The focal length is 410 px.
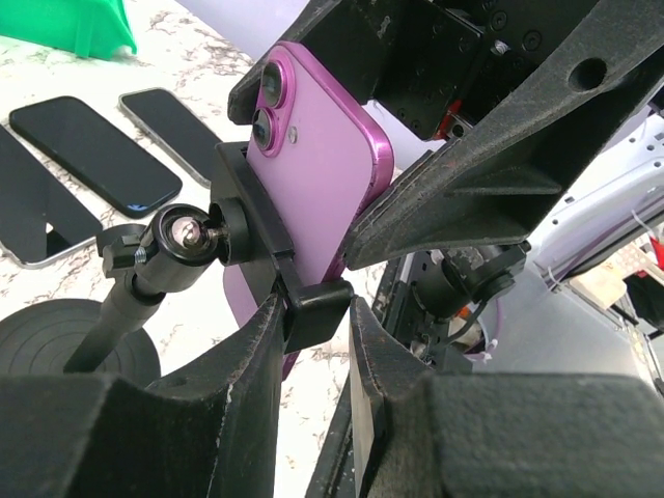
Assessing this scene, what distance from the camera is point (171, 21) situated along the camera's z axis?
2.065 feet

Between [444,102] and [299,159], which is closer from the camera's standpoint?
[299,159]

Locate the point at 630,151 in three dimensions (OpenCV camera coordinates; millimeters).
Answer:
(295, -102, 402)

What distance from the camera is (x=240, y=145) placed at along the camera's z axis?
0.559 ft

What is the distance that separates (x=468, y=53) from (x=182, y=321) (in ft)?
0.973

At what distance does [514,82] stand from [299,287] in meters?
0.112

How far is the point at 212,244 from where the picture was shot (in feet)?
0.499

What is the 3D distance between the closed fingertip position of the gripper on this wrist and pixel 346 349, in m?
0.285

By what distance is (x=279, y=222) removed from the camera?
151 millimetres

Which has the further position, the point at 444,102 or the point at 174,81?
the point at 174,81

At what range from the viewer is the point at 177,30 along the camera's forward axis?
62.2cm

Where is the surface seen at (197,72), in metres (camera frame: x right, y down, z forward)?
(-0.199, -0.263, 0.583)

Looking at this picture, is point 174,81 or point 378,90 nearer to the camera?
point 378,90

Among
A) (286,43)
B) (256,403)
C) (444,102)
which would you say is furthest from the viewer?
(444,102)

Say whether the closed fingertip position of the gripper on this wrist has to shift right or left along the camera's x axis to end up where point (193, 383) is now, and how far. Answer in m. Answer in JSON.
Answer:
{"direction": "left", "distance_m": 0.019}

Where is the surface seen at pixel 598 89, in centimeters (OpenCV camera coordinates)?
(6.8, -4.3, 10.5)

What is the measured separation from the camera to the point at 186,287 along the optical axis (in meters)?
0.157

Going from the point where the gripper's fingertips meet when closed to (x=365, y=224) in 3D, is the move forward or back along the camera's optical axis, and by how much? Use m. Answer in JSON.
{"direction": "back", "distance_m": 0.033}

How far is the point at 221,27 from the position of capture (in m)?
0.698

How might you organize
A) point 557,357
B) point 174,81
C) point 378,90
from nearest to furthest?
point 378,90 < point 174,81 < point 557,357

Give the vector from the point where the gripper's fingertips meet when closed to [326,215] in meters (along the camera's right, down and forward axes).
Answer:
(0.004, -0.031, -0.018)

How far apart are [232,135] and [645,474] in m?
0.560

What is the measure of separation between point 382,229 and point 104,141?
1.288 ft

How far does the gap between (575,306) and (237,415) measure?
2.752ft

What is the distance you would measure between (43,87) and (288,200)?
424 mm

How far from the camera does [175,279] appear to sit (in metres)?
0.150

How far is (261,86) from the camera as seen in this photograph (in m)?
0.142
